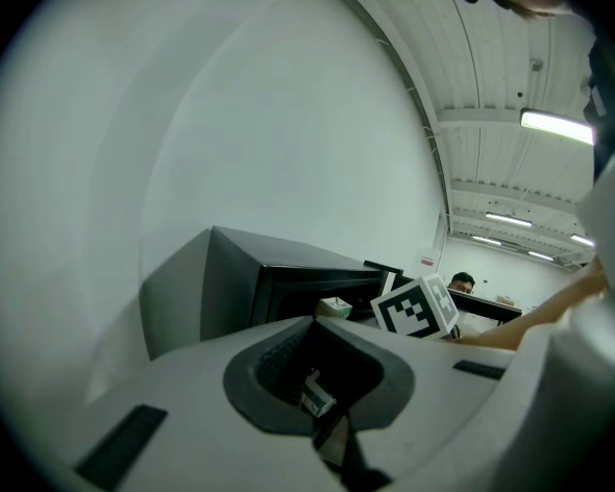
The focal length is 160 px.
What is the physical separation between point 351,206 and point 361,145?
34.3cm

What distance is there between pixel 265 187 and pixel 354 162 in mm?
508

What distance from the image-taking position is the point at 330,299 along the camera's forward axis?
0.270 metres

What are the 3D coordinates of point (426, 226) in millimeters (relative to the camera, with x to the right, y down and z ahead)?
(1887, -296, 2122)

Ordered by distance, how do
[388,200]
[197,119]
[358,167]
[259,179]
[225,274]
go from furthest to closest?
[388,200] → [358,167] → [259,179] → [197,119] → [225,274]

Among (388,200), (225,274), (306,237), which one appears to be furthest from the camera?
(388,200)

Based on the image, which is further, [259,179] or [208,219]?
[259,179]

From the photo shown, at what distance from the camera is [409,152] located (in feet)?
3.805

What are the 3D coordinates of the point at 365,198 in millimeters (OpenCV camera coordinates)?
(333, -273, 851)

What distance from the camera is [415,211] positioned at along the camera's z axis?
1.543m

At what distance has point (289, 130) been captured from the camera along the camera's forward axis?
1.543ft

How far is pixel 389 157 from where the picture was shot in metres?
0.940

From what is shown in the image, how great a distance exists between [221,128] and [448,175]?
3.356 metres

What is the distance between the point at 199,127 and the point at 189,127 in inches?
1.08

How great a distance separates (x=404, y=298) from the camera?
15.1cm

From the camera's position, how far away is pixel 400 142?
1020 mm

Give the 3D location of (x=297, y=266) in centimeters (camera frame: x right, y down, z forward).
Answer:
(-1.2, 2.5, 19.2)

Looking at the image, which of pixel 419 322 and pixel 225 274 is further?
pixel 225 274

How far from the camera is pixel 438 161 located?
1931 mm

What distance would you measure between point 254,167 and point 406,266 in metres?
1.982

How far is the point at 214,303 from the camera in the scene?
0.992 feet

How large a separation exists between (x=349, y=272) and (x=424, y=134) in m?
2.297
